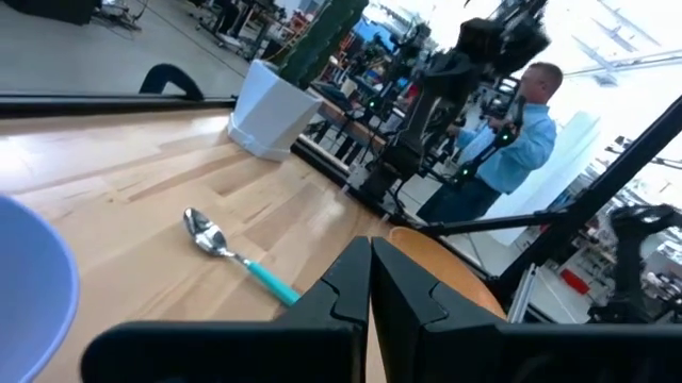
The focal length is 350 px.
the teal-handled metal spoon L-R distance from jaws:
left 15.5 centimeters
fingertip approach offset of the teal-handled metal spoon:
22.6 centimeters
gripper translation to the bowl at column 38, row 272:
left 16.1 centimeters, down 3.9 centimeters, forward 4.9 centimeters
